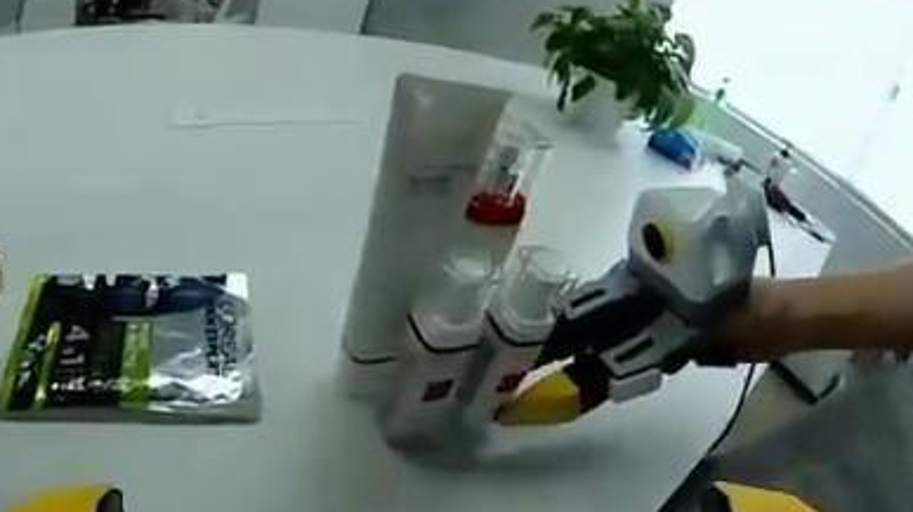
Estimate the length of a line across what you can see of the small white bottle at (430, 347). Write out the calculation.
Actual size ≈ 3.4 cm
Endpoints: (406, 341), (473, 359)
Size in the image = √((473 − 406)² + (359 − 341)²) = 69 px
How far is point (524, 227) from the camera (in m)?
0.54
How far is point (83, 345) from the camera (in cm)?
25.2
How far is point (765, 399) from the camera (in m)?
1.78
